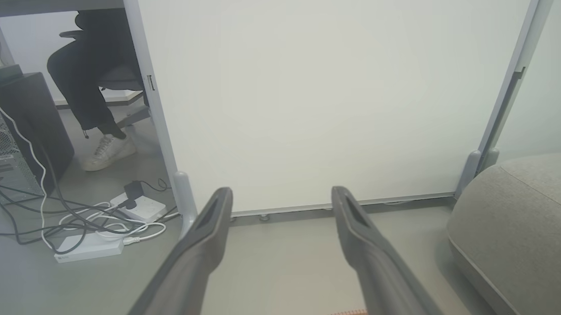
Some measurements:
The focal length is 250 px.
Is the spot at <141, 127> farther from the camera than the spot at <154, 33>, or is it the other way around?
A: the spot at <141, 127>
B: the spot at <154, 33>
A
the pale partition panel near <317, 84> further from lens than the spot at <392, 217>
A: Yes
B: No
B
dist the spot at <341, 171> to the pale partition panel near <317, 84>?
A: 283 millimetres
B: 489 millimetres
A
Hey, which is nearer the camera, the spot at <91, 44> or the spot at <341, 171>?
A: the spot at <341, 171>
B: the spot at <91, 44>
A
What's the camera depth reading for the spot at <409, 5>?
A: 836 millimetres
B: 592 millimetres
B
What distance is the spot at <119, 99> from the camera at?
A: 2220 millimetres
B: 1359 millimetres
A
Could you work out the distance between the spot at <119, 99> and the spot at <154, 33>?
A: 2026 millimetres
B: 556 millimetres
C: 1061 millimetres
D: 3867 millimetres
A
